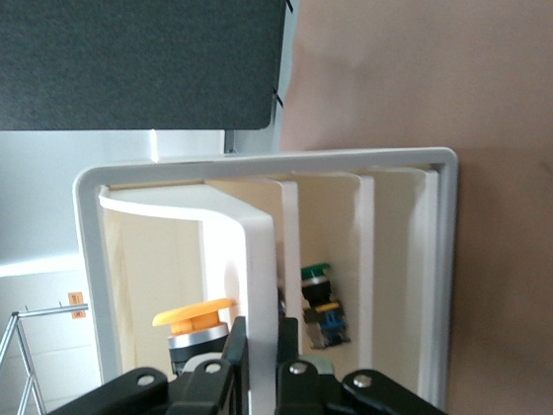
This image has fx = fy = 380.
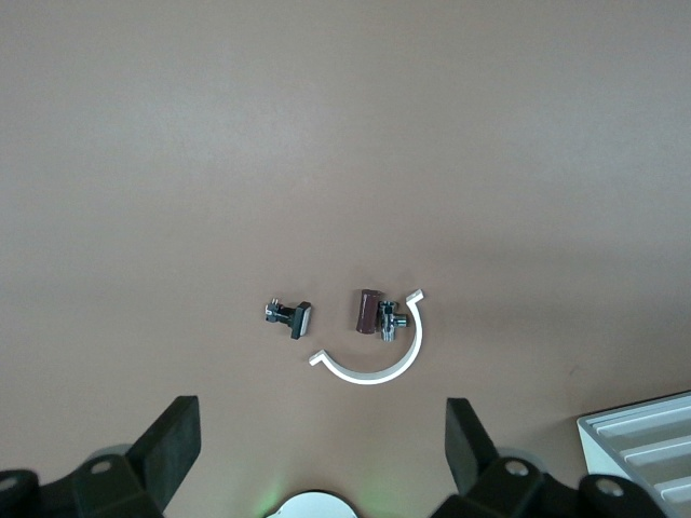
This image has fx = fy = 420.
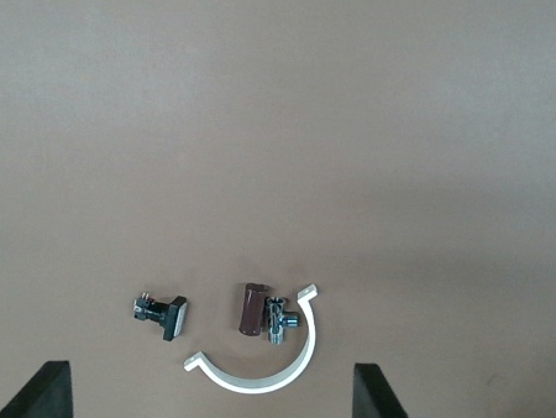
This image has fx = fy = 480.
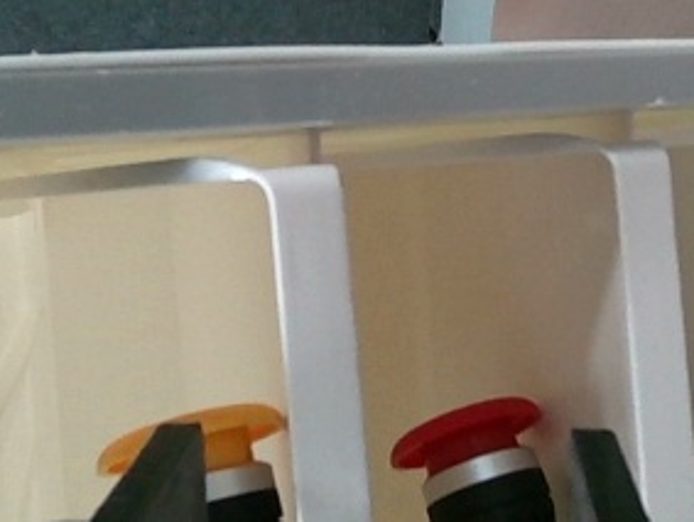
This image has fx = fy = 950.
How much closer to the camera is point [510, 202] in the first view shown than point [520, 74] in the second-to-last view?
30.3 cm.
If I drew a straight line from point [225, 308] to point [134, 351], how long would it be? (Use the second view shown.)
Roughly 16.7 cm.
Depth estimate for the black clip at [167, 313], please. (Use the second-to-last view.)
Roughly 59.5 cm.
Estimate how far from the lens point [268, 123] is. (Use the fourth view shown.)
Roughly 15.3 cm.
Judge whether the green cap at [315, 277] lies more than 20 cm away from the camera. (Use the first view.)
Yes.
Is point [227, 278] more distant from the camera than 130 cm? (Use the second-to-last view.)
No.
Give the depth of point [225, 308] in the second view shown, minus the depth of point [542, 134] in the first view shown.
38.6 cm.
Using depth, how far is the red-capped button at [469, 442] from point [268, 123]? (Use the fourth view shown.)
Roughly 10.9 cm.
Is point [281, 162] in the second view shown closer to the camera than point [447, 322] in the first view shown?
No.
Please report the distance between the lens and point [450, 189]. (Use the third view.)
Roughly 60.2 cm.
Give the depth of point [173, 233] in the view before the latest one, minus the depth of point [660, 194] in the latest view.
41.9 cm.
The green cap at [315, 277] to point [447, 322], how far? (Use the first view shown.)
Roughly 12.8 cm.
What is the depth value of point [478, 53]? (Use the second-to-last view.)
Roughly 57.5 cm.
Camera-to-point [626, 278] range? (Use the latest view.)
Roughly 18.2 cm.
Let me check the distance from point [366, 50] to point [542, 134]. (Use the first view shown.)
Roughly 24.8 cm.
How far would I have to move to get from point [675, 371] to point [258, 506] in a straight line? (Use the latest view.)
Roughly 8.9 cm.
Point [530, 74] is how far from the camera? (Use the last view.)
Roughly 16.4 cm.
